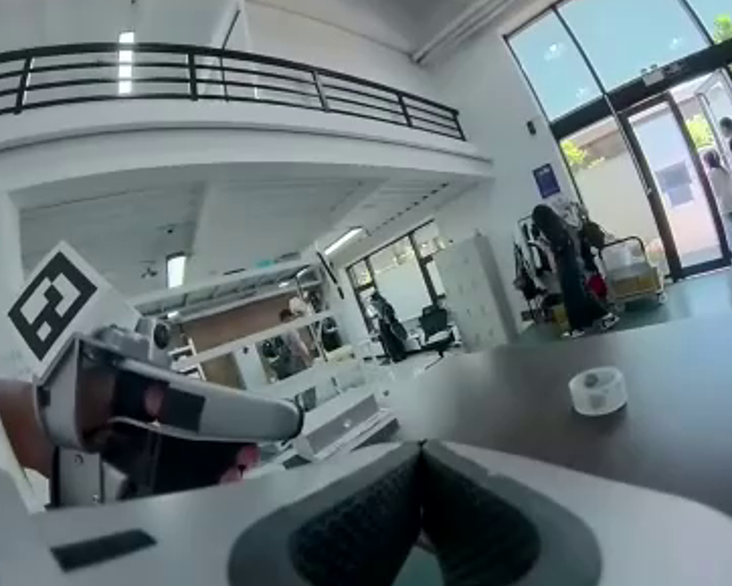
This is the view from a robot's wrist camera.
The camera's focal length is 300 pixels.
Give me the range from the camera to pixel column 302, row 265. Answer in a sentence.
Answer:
I'd estimate 249 cm.
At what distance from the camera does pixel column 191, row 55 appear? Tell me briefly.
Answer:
Somewhere near 221 cm.
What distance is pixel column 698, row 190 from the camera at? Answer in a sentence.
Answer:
The camera is 255 cm from pixel column 698, row 190.
